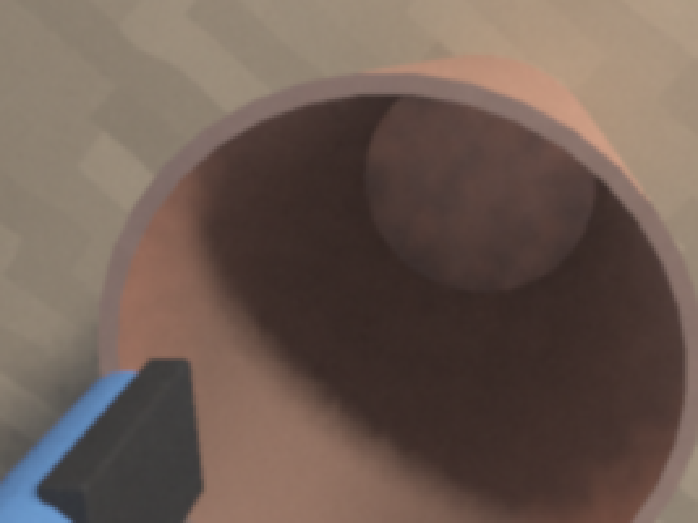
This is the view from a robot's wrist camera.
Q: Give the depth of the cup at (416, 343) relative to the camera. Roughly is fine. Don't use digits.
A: Twenty-four centimetres.
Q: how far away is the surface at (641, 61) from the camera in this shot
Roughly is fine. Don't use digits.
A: Twenty-four centimetres.
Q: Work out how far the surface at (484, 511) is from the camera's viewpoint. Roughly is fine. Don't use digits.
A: Nineteen centimetres.
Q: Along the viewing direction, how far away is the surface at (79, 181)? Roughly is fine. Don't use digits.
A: Twenty-eight centimetres.
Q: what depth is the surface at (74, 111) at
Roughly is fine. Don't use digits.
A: Twenty-eight centimetres.
